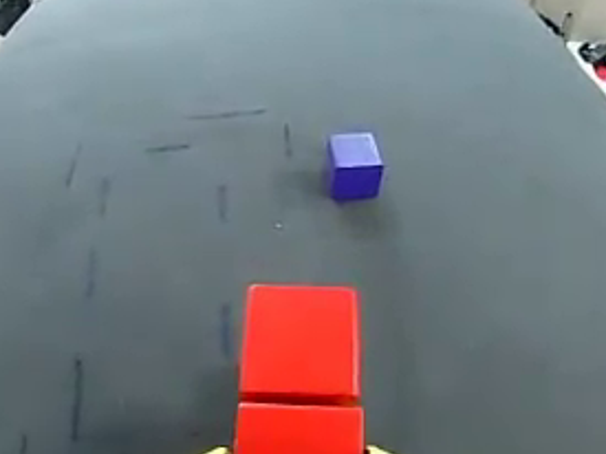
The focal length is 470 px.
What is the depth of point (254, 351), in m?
0.114
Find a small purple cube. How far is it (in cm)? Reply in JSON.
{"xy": [353, 157], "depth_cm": 27.8}
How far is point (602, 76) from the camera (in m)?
1.426
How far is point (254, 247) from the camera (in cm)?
27.9
